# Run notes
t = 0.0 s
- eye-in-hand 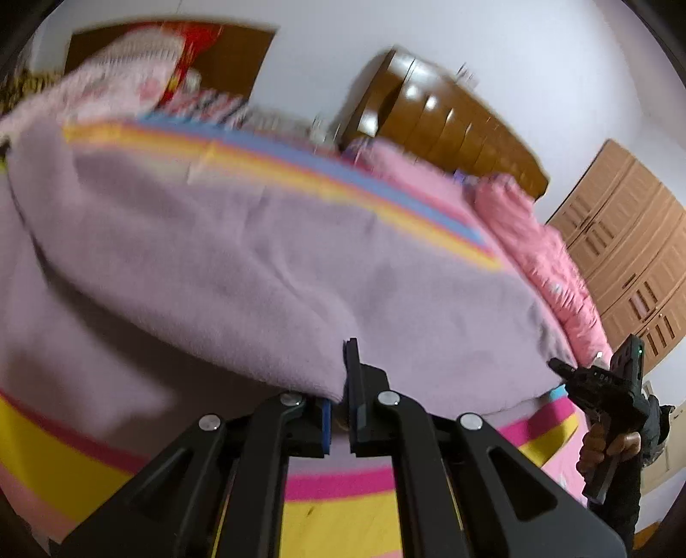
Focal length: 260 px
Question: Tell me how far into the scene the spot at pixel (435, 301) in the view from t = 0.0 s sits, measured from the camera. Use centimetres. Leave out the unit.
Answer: 27.2

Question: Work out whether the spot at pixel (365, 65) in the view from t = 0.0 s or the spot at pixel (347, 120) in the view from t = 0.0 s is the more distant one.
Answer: spot at pixel (347, 120) in the view from t = 0.0 s

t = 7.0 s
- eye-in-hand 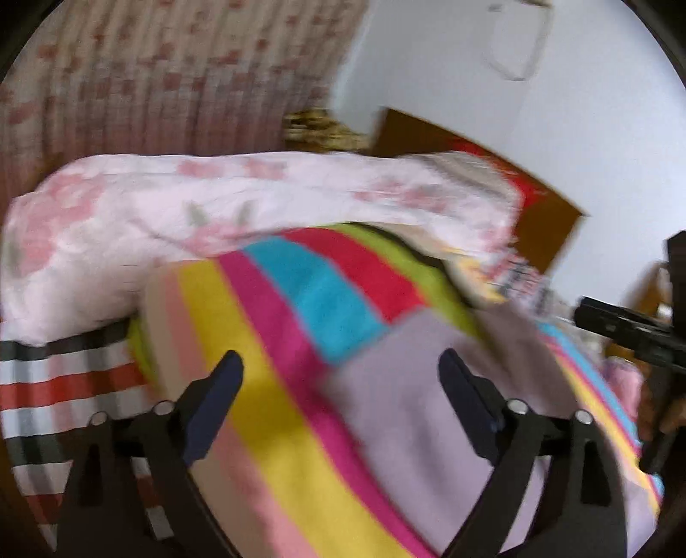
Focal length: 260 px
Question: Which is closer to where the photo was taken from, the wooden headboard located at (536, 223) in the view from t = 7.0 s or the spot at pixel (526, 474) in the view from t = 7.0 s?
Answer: spot at pixel (526, 474) in the view from t = 7.0 s

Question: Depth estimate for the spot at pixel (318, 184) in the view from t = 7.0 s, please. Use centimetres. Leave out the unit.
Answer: 88.7

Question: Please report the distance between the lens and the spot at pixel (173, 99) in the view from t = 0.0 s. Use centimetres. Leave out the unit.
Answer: 77.8

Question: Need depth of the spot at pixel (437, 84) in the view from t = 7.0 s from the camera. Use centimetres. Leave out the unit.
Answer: 128.2

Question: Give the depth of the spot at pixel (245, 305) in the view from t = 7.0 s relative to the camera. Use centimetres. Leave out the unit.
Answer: 22.3

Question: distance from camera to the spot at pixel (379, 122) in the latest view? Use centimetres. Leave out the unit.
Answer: 165.3

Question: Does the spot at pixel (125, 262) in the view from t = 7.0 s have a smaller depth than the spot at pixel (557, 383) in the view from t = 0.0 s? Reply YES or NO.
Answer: NO

